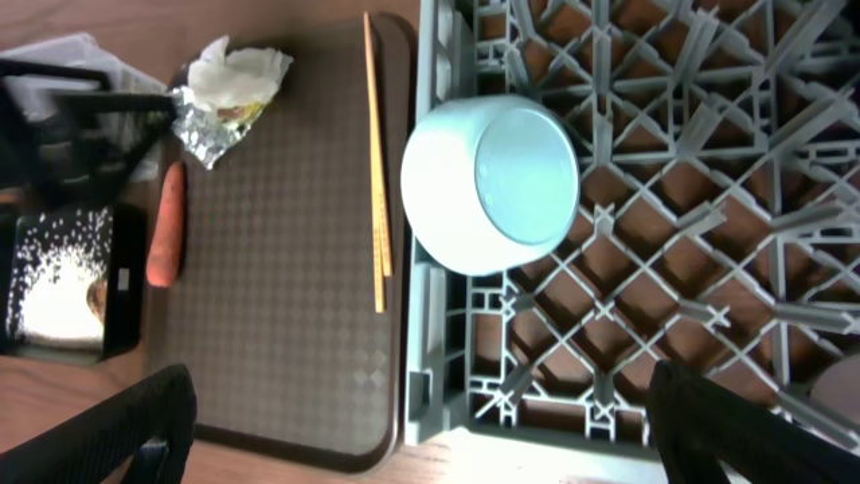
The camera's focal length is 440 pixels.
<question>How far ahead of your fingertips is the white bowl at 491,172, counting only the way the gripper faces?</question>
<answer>15.9 centimetres</answer>
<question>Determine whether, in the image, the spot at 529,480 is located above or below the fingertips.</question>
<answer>below</answer>
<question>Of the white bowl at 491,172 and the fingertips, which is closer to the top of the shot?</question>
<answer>the white bowl at 491,172</answer>
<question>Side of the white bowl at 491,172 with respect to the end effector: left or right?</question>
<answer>right</answer>
